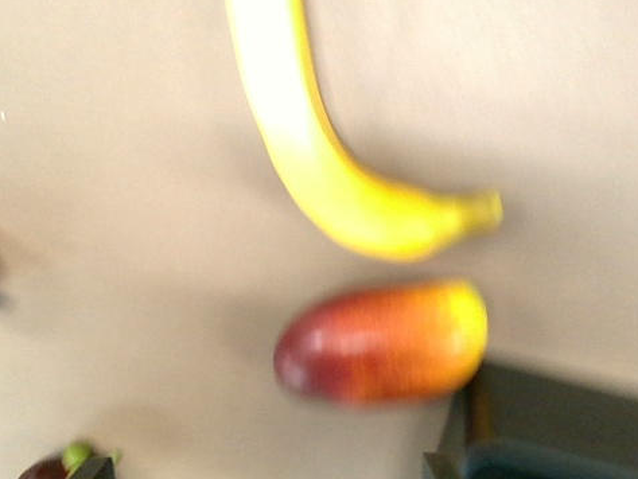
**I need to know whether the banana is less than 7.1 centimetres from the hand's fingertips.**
Nope.

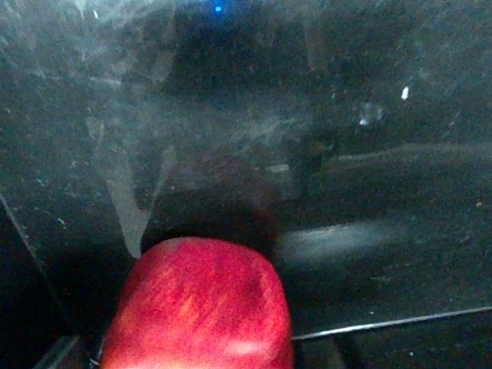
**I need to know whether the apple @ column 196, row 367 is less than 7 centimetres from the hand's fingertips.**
Yep.

